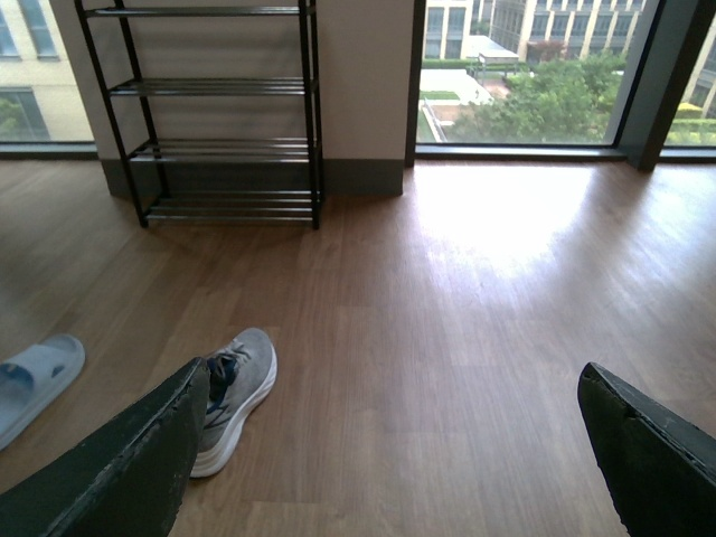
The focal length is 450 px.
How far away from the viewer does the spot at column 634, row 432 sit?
about 8.0 centimetres
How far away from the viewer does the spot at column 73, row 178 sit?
about 149.4 centimetres
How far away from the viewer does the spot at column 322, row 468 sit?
about 62.0 centimetres
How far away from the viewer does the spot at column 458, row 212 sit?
about 129.9 centimetres
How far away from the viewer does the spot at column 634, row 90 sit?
about 160.7 centimetres
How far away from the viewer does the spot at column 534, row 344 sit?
about 82.9 centimetres
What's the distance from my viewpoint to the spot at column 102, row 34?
about 108.6 centimetres
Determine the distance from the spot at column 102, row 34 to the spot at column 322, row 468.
about 113.9 centimetres
